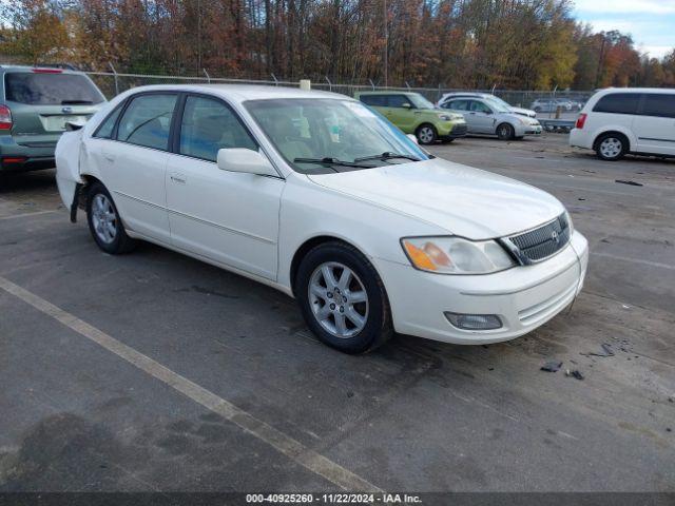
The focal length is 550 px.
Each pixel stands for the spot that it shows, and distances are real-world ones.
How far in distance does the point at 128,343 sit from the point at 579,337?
3084mm

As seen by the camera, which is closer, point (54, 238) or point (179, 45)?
point (54, 238)

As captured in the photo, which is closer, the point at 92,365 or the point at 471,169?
the point at 92,365

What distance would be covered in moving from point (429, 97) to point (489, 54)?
2575 cm

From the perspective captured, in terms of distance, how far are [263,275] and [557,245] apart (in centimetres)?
198

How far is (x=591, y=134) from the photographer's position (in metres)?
14.3

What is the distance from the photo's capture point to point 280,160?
3715mm

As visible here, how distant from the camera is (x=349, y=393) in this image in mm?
3084

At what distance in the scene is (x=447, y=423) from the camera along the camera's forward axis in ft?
9.32

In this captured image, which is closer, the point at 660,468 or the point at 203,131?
the point at 660,468

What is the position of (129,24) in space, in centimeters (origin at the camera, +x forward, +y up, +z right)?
(2717, 1130, -1031)

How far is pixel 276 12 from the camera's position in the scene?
104 ft

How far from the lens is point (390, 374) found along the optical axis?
330 centimetres

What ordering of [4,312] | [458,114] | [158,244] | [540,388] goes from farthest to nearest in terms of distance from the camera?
[458,114], [158,244], [4,312], [540,388]

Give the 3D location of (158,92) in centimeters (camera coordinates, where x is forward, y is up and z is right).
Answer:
(472, 138, -154)

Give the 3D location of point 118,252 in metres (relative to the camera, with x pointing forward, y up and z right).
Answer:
(5.29, 0.01, -2.11)

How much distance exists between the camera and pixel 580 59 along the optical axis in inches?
2822

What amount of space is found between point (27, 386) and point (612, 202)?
8.39 m

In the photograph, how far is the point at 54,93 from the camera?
816 centimetres

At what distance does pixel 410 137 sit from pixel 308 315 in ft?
7.23

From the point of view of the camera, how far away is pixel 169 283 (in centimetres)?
471

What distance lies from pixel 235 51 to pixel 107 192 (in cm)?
2778

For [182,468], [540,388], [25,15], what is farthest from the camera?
[25,15]
